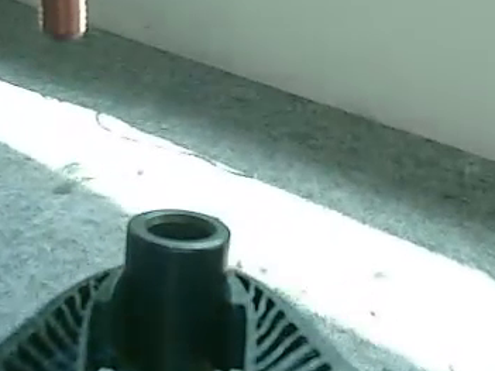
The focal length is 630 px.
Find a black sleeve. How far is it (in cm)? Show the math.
Pixel: (172, 312)
Endpoints: (110, 314), (238, 320)
Apparent size = sqrt((238 - 110)**2 + (320 - 314)**2) = 128 px
Physical size ~ 2.3 cm
Distance from the camera = focal length * physical size / apparent size = 630 * 2.3 / 128 = 11.3 cm
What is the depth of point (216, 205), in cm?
38.2
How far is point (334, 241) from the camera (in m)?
0.360
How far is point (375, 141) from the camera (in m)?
0.466
